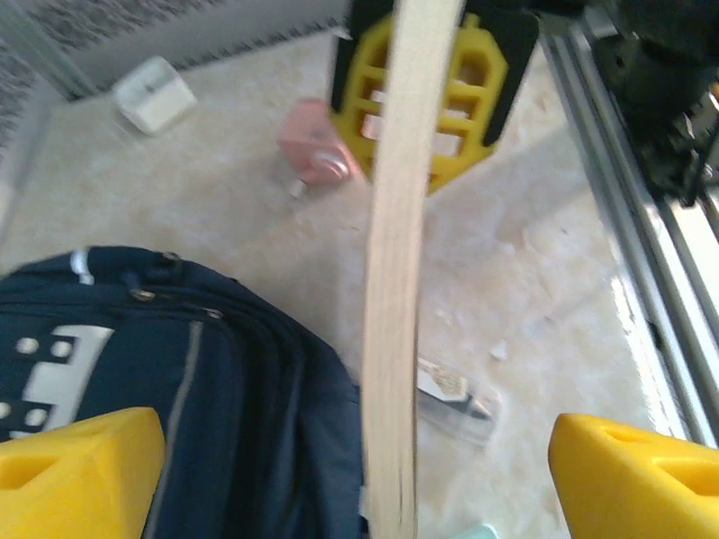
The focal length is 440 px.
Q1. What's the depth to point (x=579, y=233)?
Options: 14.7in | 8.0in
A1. 14.7in

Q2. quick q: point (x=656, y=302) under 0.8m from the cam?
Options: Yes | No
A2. Yes

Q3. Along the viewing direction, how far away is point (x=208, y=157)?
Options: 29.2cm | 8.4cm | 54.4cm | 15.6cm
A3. 54.4cm

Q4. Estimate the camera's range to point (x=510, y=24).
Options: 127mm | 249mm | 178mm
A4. 127mm

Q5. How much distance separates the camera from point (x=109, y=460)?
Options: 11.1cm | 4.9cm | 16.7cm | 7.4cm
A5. 7.4cm

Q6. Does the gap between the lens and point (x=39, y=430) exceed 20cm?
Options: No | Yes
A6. Yes

